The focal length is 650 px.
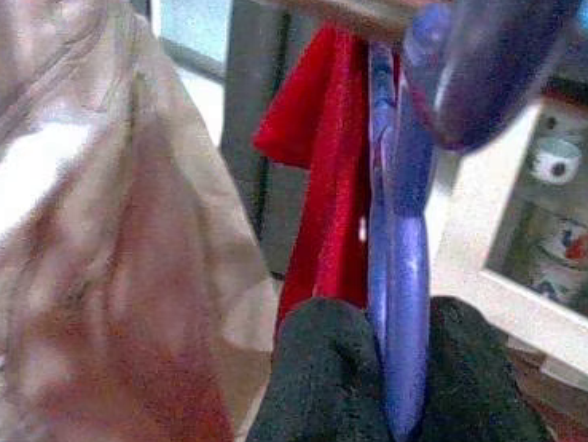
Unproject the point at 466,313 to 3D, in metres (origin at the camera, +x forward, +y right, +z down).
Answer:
(0.081, 0.022, 0.012)

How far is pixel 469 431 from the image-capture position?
6.3cm

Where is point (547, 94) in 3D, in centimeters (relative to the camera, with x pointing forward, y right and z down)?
(7.7, 3.1, -1.5)

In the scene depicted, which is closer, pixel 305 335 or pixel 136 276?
pixel 305 335

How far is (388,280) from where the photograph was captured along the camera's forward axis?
7.9 cm

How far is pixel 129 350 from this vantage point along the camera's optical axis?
27.3cm

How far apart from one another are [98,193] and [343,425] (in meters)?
0.190

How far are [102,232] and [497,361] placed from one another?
196 mm

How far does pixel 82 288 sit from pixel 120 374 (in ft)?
0.156

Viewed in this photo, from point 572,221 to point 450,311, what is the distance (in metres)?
0.679

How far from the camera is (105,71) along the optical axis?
0.774ft

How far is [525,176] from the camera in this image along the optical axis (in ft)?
2.202

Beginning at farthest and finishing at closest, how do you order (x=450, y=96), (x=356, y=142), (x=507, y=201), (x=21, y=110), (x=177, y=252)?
(x=507, y=201)
(x=177, y=252)
(x=21, y=110)
(x=356, y=142)
(x=450, y=96)

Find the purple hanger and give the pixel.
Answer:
(399,286)

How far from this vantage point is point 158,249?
28.7cm

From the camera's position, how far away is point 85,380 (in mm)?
245

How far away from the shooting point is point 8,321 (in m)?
0.205

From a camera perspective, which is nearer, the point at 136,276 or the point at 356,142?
the point at 356,142
